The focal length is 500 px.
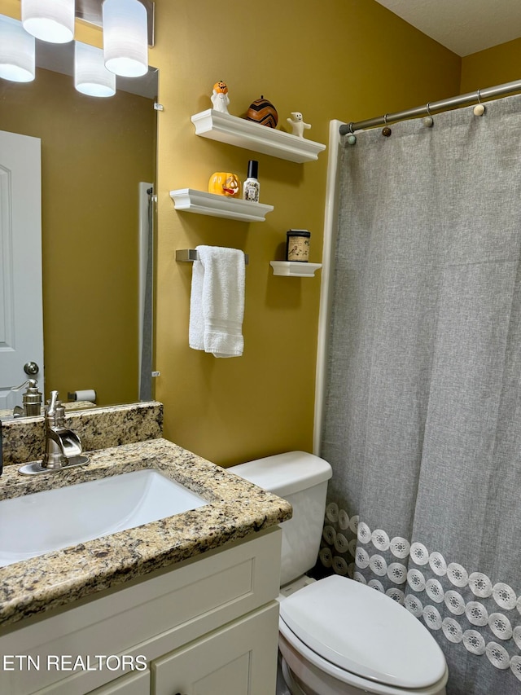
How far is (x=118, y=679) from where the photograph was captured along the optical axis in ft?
2.74

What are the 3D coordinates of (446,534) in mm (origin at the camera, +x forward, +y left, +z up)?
(1540, -569, -573)

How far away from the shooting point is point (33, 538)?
1.05m

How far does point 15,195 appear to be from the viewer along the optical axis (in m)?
1.14

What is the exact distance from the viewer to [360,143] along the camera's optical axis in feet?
5.80

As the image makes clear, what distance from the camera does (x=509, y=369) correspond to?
4.64 ft

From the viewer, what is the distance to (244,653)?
102 centimetres

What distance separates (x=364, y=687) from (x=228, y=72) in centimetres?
168

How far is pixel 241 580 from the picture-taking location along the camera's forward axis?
994 mm

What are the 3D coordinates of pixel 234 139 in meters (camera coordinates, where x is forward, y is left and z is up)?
(1.46, 0.07, 0.60)

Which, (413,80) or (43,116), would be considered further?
(413,80)

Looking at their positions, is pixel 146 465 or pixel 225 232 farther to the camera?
pixel 225 232

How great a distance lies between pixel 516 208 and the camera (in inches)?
54.9

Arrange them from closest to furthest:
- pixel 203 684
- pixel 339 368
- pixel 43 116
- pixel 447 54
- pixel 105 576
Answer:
pixel 105 576 → pixel 203 684 → pixel 43 116 → pixel 339 368 → pixel 447 54

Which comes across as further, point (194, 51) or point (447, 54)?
point (447, 54)

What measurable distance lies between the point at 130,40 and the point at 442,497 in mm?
1508

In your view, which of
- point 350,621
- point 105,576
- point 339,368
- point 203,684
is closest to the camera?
point 105,576

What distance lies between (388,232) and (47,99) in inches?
41.7

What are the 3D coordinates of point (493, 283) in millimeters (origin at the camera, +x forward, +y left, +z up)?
(1431, -663, 180)

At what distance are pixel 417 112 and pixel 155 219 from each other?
35.0 inches

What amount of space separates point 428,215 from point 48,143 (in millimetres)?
1099

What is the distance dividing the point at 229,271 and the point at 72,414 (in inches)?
22.2

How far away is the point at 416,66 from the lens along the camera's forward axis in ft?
6.88
